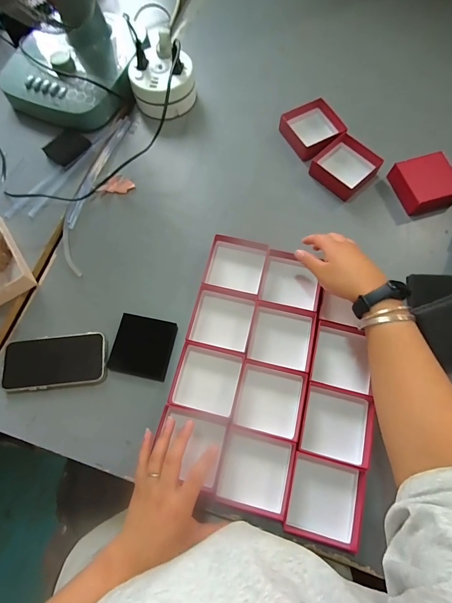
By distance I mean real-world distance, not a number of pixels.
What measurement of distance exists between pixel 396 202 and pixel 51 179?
0.620 m

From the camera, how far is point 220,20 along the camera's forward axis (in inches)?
28.10

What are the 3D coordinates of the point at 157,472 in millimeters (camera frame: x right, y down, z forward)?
(-79, 197, 366)

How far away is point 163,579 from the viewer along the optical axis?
266mm

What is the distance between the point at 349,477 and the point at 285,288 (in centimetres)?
27.5

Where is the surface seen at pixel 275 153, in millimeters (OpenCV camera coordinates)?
(95, -280, 600)

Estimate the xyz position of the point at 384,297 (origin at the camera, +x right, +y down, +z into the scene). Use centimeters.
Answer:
(17.7, -0.5, 35.3)

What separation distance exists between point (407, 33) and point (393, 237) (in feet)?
1.679

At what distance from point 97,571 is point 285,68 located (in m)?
0.867

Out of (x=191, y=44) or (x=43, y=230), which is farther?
(x=191, y=44)

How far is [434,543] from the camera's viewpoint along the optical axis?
24.4 centimetres

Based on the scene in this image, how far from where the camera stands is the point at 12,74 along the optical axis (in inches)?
24.36

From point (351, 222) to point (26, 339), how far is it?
0.555 m

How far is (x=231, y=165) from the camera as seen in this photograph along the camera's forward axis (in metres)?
0.604

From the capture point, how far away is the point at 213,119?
62.7 centimetres

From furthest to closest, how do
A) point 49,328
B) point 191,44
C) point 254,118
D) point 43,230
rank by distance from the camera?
point 191,44 > point 254,118 > point 43,230 > point 49,328

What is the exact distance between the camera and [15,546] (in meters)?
1.097

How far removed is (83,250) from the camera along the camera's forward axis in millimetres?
541

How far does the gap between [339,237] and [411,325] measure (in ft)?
0.514

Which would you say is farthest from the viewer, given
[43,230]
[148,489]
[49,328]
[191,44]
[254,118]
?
[191,44]

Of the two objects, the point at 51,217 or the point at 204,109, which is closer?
the point at 51,217

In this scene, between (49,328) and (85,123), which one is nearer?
(49,328)

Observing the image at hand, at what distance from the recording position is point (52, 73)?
2.029 feet
